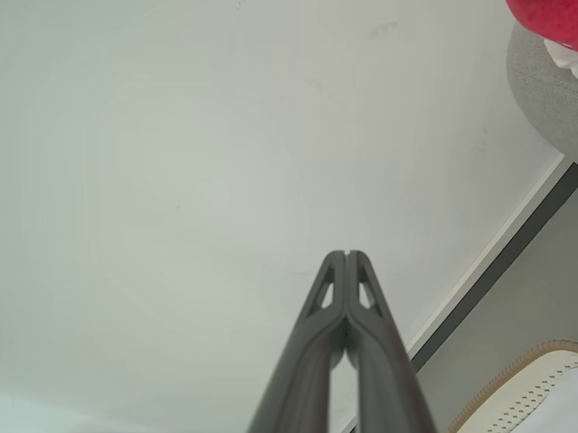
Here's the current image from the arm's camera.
* **more remote of the point at (166, 108) and the point at (249, 238):** The point at (249, 238).
* **viewer distance to the point at (563, 190):** 55.0 centimeters.
* **range the point at (239, 196) to the point at (299, 136):** 14.3 centimeters.
* **point-to-point distance the point at (249, 238)–the point at (563, 190):** 56.1 centimeters.
* **direct distance the point at (131, 152)–the point at (30, 70):** 16.1 centimeters.
* **lens-to-point at (299, 136) distance:** 55.9 centimeters.
* **measured depth of the point at (131, 152):** 59.7 centimeters.
